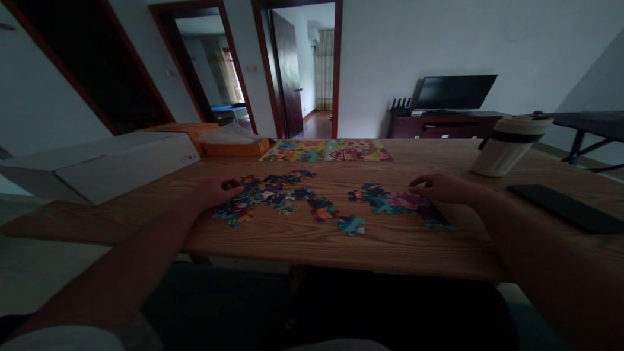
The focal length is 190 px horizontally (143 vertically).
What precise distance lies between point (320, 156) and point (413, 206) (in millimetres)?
395

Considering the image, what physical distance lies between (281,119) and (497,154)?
2830mm

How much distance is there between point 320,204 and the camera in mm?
413

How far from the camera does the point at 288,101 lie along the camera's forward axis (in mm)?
3036

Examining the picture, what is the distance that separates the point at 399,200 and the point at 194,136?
72.6cm

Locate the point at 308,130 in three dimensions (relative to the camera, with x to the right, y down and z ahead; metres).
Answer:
(-0.105, -1.740, 5.592)

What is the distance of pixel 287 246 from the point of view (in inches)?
12.02

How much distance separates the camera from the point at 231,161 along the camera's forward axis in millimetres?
680

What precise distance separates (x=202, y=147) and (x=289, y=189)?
488 millimetres

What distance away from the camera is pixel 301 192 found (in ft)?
1.52

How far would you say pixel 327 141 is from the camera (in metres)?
0.88

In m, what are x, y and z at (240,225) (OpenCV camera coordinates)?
(-0.139, 0.129, 0.359)

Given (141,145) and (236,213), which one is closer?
(236,213)

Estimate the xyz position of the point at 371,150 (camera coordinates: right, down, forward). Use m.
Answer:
(0.234, -0.130, 0.750)

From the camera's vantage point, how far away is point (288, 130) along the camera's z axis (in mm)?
3222

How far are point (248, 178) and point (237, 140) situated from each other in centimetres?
23.9

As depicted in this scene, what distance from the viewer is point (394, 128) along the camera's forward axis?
254.0 cm

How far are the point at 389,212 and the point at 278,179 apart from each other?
1.005 ft

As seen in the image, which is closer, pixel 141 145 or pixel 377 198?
pixel 377 198

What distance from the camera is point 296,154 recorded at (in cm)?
72.6
